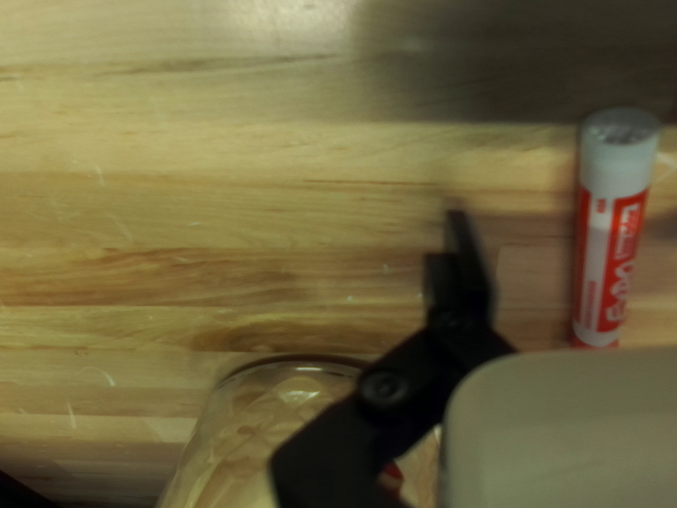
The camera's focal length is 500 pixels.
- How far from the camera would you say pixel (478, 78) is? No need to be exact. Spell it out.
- Thirteen centimetres
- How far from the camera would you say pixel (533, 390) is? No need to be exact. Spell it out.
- Seven centimetres
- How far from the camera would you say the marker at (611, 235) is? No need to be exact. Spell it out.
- Fourteen centimetres
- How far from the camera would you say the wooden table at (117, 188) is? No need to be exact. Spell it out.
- Seventeen centimetres
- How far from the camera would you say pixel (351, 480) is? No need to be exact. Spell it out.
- Eight centimetres
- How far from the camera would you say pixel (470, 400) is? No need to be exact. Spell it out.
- Seven centimetres
